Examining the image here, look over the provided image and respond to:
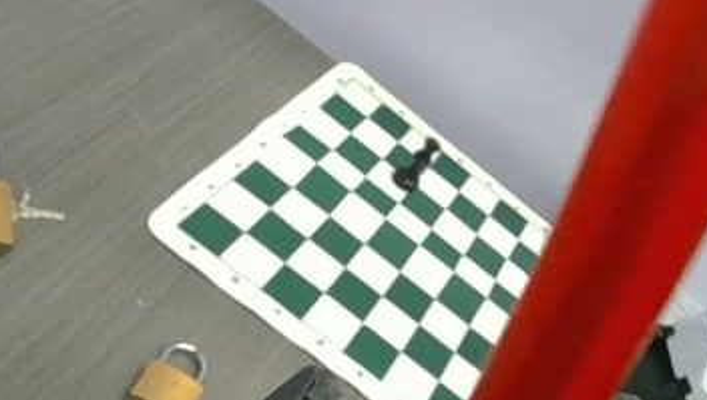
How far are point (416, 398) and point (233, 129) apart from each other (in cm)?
27.3

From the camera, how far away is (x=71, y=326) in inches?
22.04

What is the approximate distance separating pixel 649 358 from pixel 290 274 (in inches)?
10.84

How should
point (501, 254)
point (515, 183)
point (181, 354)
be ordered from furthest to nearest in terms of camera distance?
point (515, 183)
point (501, 254)
point (181, 354)

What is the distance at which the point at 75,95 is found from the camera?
27.28 inches

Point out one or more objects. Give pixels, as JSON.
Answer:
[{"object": "cable", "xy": [655, 187]}]

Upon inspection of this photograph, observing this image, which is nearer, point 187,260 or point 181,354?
point 181,354

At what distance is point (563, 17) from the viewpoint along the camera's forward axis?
81.8 cm

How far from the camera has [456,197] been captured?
0.835 m

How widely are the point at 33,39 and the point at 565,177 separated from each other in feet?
1.650

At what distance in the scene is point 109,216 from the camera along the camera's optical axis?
24.86 inches

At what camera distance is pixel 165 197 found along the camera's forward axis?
0.666m

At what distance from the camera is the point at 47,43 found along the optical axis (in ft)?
2.350

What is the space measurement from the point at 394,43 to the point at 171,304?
1.345ft

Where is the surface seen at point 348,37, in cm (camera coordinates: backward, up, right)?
(-92.2, 16.5, -0.1)

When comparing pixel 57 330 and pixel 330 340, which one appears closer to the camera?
pixel 57 330

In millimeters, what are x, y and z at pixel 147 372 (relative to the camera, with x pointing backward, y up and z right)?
(-548, -107, -124)

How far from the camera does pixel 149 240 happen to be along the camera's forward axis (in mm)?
634
